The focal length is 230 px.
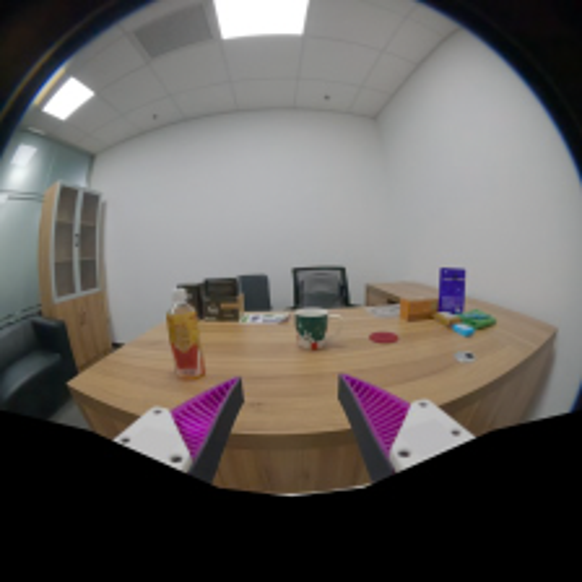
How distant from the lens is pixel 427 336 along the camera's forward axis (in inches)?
23.26

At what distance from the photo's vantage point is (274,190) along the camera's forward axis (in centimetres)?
189.2

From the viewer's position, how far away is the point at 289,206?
6.322 ft

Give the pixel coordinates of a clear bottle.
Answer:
(185, 339)

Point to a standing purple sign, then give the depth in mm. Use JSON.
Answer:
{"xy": [453, 289], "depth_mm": 731}

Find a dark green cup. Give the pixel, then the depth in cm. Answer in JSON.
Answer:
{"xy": [313, 328], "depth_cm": 55.1}

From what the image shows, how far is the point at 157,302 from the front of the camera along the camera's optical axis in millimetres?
1943

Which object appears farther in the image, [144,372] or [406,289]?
[406,289]

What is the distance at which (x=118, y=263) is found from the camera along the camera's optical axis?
184.0cm

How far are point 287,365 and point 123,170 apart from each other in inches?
104.11

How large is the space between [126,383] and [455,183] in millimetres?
1812

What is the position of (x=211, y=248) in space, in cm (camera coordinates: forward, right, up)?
(191.9, -72.1, 37.2)

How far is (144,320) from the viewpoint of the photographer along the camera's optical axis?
1956 mm

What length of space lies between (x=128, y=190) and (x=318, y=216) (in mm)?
1999

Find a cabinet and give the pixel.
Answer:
(76, 248)

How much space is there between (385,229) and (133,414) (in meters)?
2.275

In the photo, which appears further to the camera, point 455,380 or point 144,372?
point 144,372

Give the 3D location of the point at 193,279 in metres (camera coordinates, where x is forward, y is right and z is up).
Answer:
(1.946, -0.906, 0.096)

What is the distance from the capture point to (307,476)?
0.283 meters

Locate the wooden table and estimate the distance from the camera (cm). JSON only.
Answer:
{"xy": [287, 378], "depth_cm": 42.9}

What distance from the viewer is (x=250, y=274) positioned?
198.6 centimetres

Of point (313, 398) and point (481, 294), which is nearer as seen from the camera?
point (313, 398)
